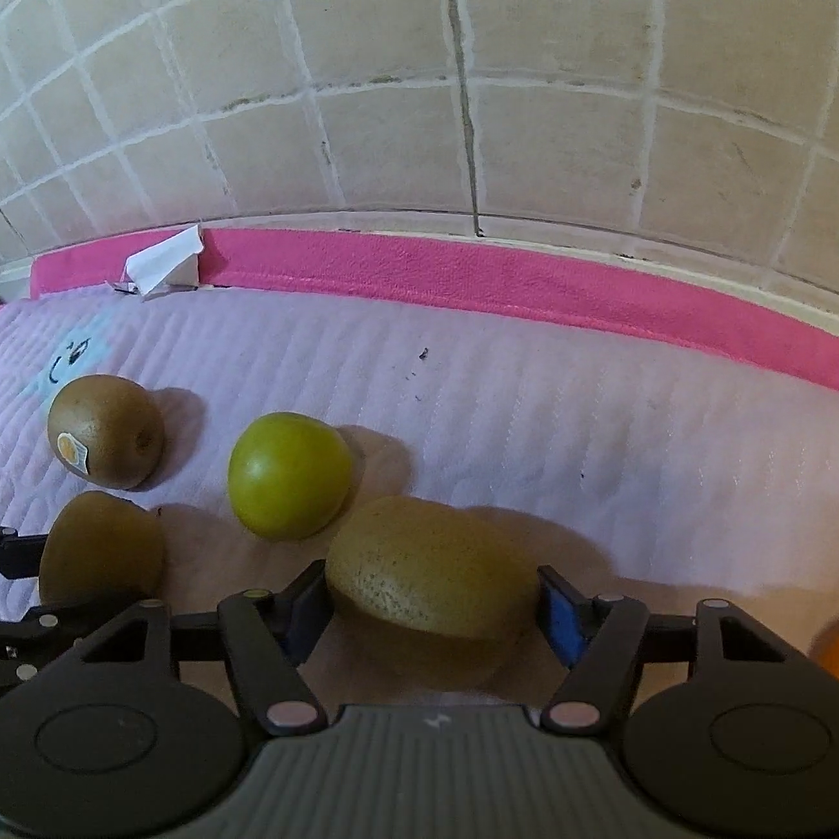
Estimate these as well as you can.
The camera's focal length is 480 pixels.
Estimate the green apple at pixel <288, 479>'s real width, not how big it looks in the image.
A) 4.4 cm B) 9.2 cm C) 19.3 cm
A)
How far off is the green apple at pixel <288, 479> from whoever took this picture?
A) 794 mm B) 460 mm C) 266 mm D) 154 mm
D)
